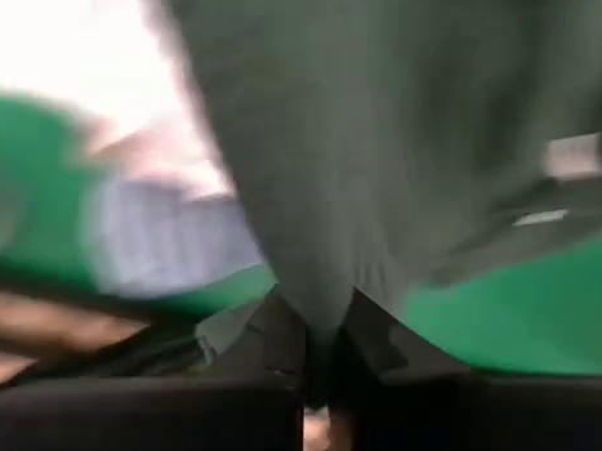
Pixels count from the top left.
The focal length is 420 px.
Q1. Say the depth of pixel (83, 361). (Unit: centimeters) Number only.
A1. 29.8

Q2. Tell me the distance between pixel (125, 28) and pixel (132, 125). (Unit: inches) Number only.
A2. 2.0

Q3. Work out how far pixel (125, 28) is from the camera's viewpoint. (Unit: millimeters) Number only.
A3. 214

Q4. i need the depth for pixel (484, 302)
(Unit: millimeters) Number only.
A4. 351

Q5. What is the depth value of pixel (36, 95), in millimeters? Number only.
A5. 238

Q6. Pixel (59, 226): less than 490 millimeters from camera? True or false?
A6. True.

